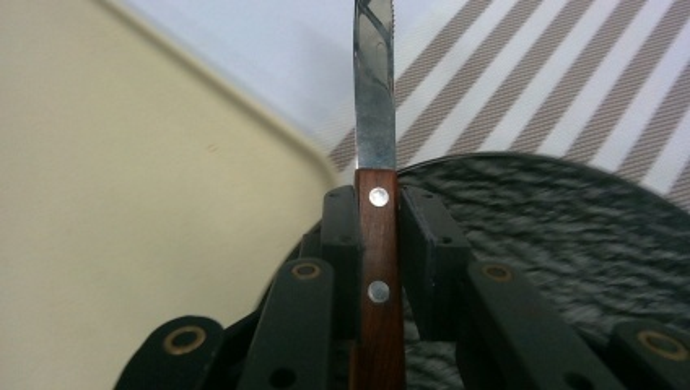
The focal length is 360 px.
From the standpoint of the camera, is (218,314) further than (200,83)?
No

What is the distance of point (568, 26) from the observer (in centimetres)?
19.6

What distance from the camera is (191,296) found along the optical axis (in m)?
0.161

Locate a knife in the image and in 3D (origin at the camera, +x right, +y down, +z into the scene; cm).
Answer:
[375,98], at (1.0, -3.0, 11.0)

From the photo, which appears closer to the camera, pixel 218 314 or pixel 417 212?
pixel 417 212

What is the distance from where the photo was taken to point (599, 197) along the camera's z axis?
0.142 m

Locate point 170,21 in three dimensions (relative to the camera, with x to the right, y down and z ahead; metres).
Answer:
(-0.106, -0.105, 0.213)

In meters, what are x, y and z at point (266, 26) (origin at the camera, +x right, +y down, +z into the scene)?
(-0.046, -0.099, 0.208)

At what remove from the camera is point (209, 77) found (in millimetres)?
191

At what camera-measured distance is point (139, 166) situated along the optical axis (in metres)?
0.183

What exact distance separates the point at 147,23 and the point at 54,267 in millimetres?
146

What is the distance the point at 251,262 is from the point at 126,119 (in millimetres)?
110

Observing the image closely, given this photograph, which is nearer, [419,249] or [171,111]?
[419,249]

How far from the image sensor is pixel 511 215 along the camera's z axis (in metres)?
0.146

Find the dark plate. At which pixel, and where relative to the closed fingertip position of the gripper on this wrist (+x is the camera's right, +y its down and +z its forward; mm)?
[552,236], offset (76, 11, 31)

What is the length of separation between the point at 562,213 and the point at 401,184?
0.067m

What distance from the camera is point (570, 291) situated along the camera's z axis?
0.139 m

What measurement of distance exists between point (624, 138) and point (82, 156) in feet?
0.913

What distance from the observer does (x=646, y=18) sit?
0.195 metres
